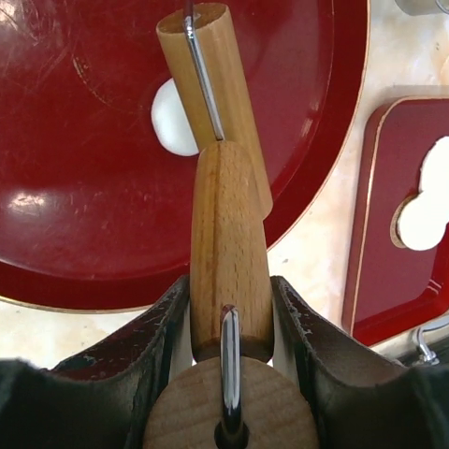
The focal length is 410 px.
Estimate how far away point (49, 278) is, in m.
0.237
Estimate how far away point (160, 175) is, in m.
0.253
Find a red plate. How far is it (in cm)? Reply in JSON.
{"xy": [17, 181], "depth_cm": 21.4}
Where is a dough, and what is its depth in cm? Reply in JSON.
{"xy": [168, 114], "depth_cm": 23.2}
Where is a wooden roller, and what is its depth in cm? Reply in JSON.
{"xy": [215, 33], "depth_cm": 14.8}
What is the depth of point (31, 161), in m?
0.214
